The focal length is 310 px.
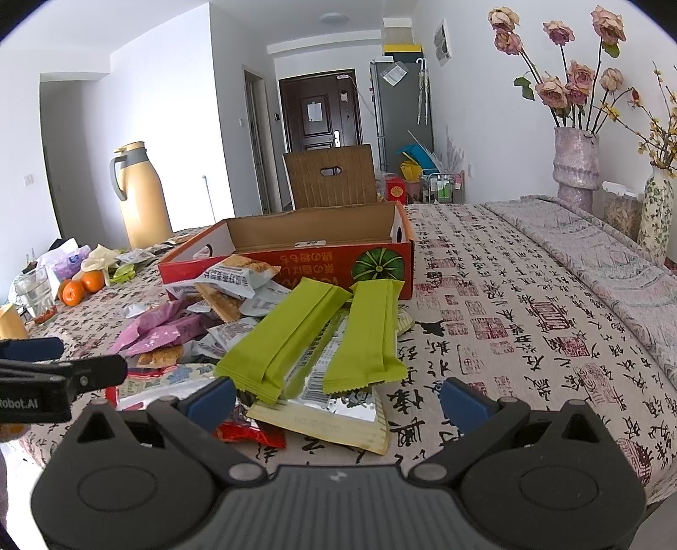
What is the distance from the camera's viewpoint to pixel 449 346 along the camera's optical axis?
0.904 feet

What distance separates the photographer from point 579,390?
0.197 metres

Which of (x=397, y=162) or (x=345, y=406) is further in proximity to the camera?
(x=397, y=162)

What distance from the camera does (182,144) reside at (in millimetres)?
2490

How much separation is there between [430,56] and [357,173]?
6.602 feet

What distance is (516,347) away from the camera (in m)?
0.257

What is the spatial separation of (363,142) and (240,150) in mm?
2175

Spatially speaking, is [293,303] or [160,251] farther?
[160,251]

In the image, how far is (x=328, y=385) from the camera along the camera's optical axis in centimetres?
20.4

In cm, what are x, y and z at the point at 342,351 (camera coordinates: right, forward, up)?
(0.1, 21.6, -3.1)

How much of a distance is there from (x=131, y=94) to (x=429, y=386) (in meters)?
3.755

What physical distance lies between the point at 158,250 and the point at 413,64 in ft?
9.951

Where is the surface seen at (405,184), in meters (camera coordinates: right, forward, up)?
(0.483, 2.173, 0.894)

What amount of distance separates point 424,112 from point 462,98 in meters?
1.133

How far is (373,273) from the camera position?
0.344 meters

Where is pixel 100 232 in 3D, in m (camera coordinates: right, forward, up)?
(-2.975, 3.006, 0.919)

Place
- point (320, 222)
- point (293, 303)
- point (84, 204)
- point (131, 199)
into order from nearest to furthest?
point (293, 303) < point (320, 222) < point (131, 199) < point (84, 204)

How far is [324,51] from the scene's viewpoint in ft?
11.708

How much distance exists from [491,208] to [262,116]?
394.0 cm

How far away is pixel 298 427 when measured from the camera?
19.7cm

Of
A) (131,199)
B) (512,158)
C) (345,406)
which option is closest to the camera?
(345,406)

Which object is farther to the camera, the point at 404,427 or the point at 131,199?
the point at 131,199

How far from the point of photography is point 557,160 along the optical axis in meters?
0.581
